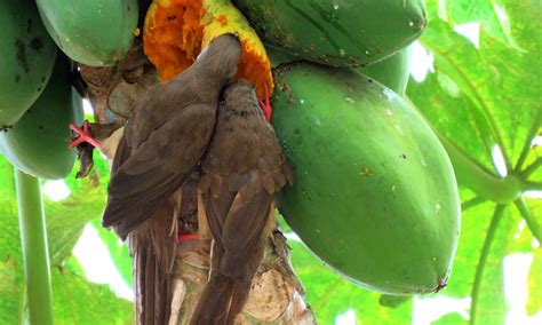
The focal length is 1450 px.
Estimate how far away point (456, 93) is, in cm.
127.3
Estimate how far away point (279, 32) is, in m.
0.934
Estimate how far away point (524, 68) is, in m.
1.219
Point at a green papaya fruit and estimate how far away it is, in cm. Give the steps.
Pixel: (366, 180)
Opposite edges: (297, 65), (430, 290)
Apparent size = √((430 - 297)² + (290 - 65)²) = 261 px
Real size ≈ 16.0 cm
Distance from the camera = focal length · real size / apparent size = 1450 · 16.0 / 261 = 88.9 cm
